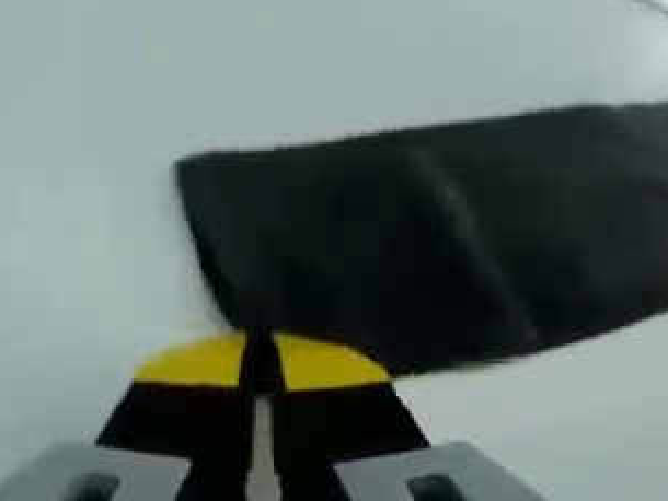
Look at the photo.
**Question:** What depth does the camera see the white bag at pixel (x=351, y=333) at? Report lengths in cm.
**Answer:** No white bag in this image

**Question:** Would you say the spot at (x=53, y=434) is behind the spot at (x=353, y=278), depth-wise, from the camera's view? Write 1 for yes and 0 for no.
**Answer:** 0

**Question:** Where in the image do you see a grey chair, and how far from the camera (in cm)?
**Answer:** No grey chair in view

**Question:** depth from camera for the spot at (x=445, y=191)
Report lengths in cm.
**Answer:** Approx. 17.6 cm

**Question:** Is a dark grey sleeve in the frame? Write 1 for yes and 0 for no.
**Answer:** 1

